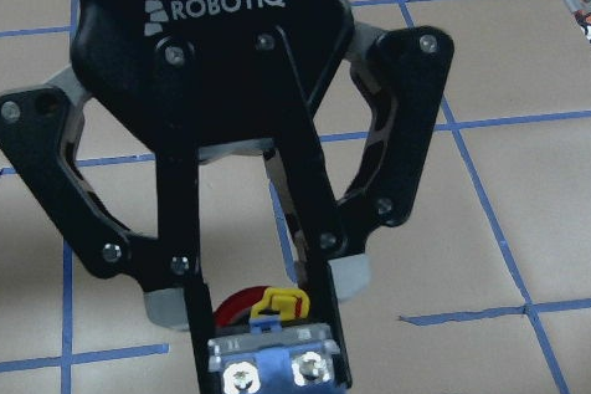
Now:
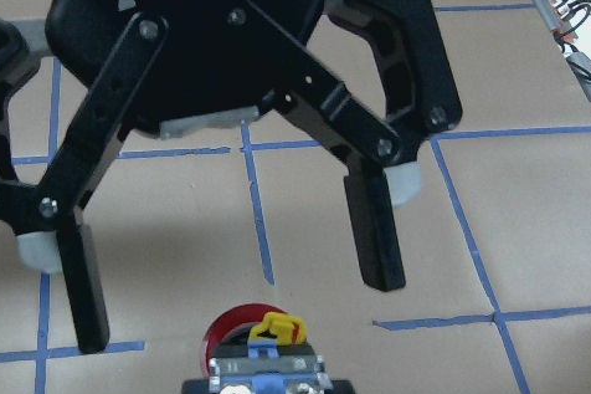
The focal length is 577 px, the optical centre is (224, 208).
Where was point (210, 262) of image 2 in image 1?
[232, 262]
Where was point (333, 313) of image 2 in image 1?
[359, 310]
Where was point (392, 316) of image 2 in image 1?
[420, 311]
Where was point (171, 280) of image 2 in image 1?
hidden
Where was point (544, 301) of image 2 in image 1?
[577, 290]
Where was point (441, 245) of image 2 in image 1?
[467, 237]
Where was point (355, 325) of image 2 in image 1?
[382, 321]
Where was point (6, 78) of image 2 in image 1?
moved
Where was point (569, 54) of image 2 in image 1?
out of view
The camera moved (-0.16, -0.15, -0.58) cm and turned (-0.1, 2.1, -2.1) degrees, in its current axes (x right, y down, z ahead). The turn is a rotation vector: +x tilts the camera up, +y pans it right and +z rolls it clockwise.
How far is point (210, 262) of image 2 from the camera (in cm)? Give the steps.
Match in image 1: (232, 262)
Lens distortion: small
With the camera's turn undone = (232, 262) rotated by (0.1, -2.1, 2.1) degrees = (209, 261)
Parallax in x = 209 - 210 = -1 px, too small to triangulate
Depth by eye ~ 63.4 cm
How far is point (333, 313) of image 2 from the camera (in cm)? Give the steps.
Match in image 1: (359, 310)
Lens distortion: small
With the camera's turn undone = (359, 310) rotated by (0.1, -2.1, 2.1) degrees = (333, 313)
Parallax in x = 333 - 333 = 0 px, too small to triangulate
Depth by eye ~ 60.9 cm
